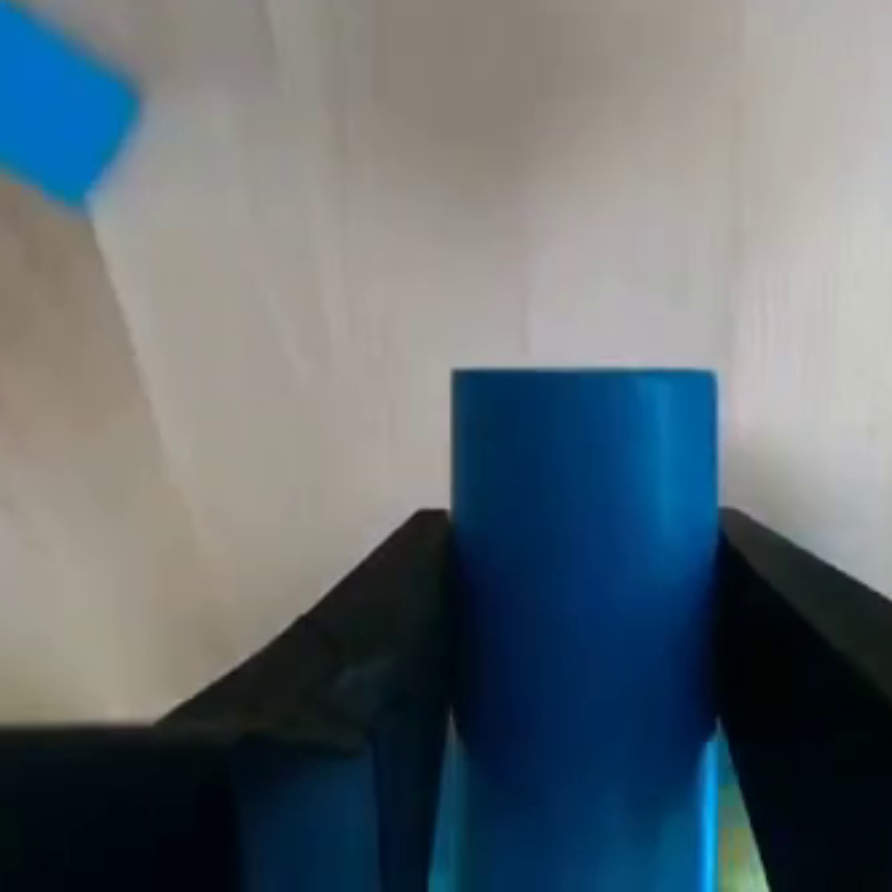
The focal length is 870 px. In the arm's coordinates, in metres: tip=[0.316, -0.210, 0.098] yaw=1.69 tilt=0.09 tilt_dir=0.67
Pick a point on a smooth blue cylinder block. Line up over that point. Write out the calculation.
Smooth blue cylinder block: pixel (585, 504)
Going straight down, the gripper lands at: (572, 558)
Offset right in the picture ≈ -0.002 m
Offset up in the picture ≈ 0.018 m
Picture right, in the arm's axes = (cos(yaw), sin(yaw)) = (cos(1.69), sin(1.69)) = (-0.119, 0.993)
Picture up, in the arm's axes = (-sin(yaw), cos(yaw)) = (-0.993, -0.119)
Move = offset right * picture right + offset up * picture up = -0.002 * (-0.119, 0.993) + 0.018 * (-0.993, -0.119) = (-0.018, -0.004) m
Goal = tip + move = (0.316, -0.210) + (-0.018, -0.004) = (0.298, -0.214) m
Length of the move = sqrt((-0.018)^2 + (-0.004)^2) = 0.018 m
Lined up to begin with (within 0.02 m)? 0.018 < 0.02, so yes
